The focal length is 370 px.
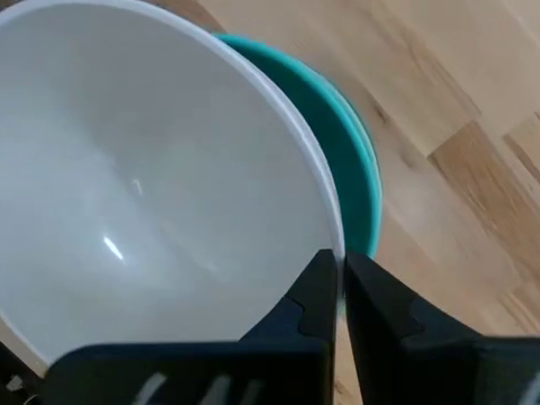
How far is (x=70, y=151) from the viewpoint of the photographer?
157 millimetres

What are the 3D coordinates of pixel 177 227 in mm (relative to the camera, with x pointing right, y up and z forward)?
(-40, -11, 163)

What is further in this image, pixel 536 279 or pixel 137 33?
pixel 536 279

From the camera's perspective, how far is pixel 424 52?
226mm

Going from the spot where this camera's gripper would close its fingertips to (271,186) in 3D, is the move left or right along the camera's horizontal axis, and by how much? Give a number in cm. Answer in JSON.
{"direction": "left", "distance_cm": 2.1}

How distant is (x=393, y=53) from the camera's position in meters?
0.23

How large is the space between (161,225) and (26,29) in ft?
0.27

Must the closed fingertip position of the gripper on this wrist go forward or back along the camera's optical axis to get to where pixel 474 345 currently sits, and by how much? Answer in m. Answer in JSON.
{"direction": "back", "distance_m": 0.071}

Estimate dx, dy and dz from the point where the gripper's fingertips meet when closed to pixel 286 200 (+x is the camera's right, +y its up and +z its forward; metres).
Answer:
(-0.016, 0.019, 0.024)

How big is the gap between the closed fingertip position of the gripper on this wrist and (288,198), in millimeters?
34

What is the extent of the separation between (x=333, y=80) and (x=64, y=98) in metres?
0.17

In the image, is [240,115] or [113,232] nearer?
[240,115]

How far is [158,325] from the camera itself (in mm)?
162

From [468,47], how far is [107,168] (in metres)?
0.22

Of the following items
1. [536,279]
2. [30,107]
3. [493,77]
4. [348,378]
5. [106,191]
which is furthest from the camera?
[348,378]

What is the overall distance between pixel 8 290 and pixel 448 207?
25.2 cm

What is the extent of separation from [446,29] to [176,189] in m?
0.19

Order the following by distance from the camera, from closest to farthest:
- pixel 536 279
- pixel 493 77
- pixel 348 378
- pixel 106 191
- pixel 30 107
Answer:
pixel 30 107, pixel 106 191, pixel 493 77, pixel 536 279, pixel 348 378

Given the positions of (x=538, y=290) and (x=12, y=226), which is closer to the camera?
(x=12, y=226)

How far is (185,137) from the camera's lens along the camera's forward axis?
0.476ft

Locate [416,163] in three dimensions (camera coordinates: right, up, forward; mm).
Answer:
(103, 27, 248)

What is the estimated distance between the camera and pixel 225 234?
0.15 m

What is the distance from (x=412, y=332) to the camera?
0.06 m

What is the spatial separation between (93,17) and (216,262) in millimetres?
97

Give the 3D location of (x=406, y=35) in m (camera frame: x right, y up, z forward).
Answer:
(0.088, 0.107, 0.227)

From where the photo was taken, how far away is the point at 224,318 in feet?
0.51

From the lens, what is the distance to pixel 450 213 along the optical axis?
25.2cm
